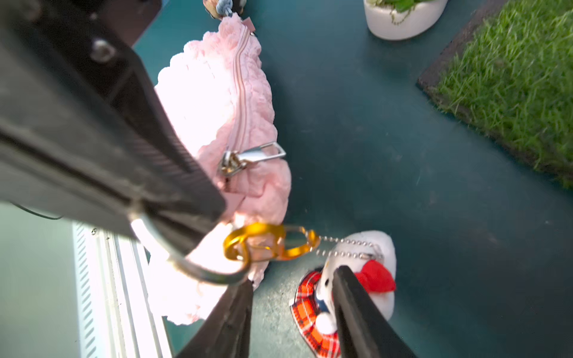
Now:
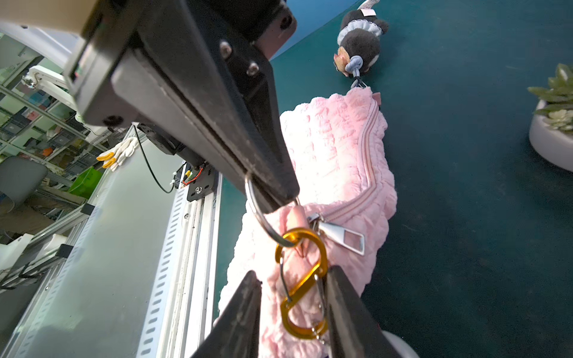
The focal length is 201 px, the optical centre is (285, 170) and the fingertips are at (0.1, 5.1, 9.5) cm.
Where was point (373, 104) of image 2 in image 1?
[243, 29]
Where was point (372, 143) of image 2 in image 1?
[242, 63]
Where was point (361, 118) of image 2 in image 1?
[233, 44]
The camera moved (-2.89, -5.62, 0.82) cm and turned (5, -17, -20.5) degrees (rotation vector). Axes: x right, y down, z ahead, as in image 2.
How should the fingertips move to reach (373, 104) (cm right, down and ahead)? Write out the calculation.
Match in image 1: (243, 29)
Lens distortion: small, but non-square pixels can throw off triangulation
Depth ~ 23.2 cm
Right of the camera ~ 10.1 cm
Down from the camera ~ -7.0 cm
Offset = (right, down, depth) - fingertips = (10.1, -7.0, 23.2) - (0.1, 5.1, 9.5) = (10.0, -12.1, 13.7) cm
If I closed now, would that point be between the fingertips? no
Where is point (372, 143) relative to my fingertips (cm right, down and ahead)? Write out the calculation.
Match in image 1: (242, 63)
Lens distortion: small, but non-square pixels can throw off triangulation
Depth ~ 20.4 cm
Right of the camera ~ 8.7 cm
Down from the camera ~ -2.5 cm
Offset = (right, down, depth) - fingertips = (8.7, -2.5, 20.4) - (0.1, 5.1, 9.5) = (8.6, -7.6, 10.9) cm
If I closed now, would that point be between the fingertips? no
